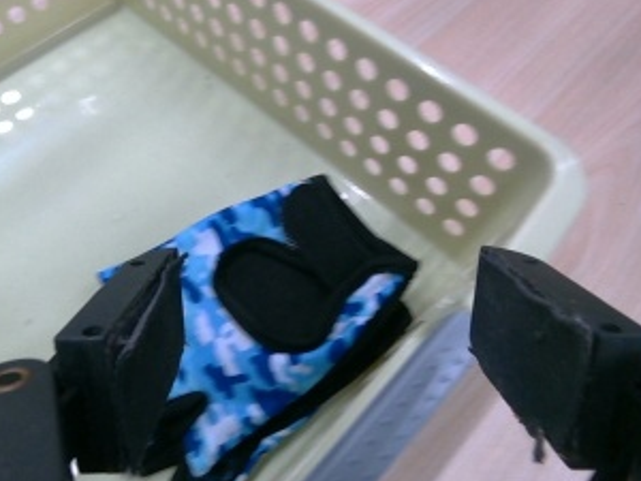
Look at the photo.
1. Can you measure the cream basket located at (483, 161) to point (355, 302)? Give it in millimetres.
69mm.
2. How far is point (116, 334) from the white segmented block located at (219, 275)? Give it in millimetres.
Not in the image.
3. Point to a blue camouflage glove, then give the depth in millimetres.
(268, 308), 181mm
